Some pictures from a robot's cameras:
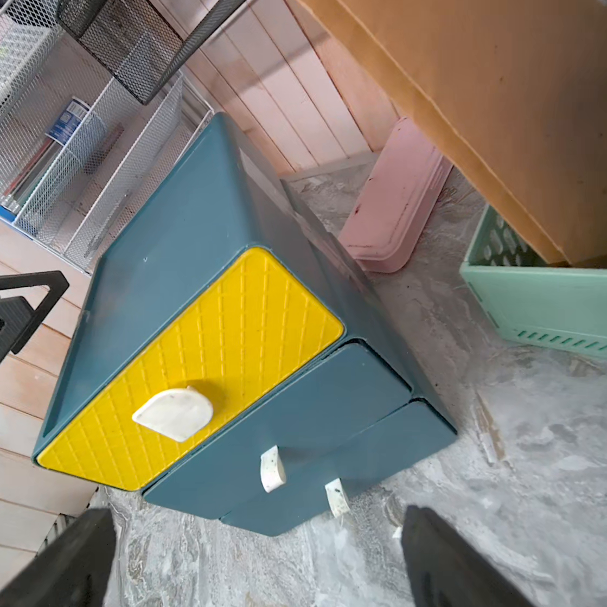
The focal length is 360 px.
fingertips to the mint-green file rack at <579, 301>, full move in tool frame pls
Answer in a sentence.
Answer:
Travel 6.8 inches right, 0.3 inches up and 4.7 inches forward.
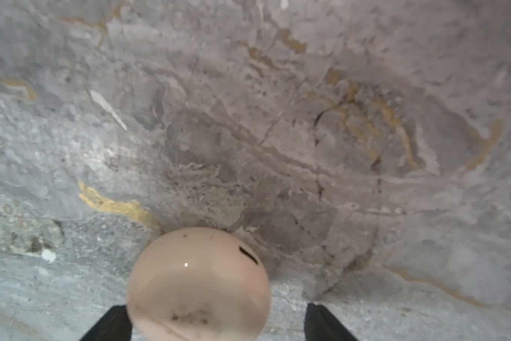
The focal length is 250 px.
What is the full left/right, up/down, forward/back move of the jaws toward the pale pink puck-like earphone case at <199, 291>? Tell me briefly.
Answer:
Roughly 0.3 inches left, 0.9 inches up and 0.4 inches back.
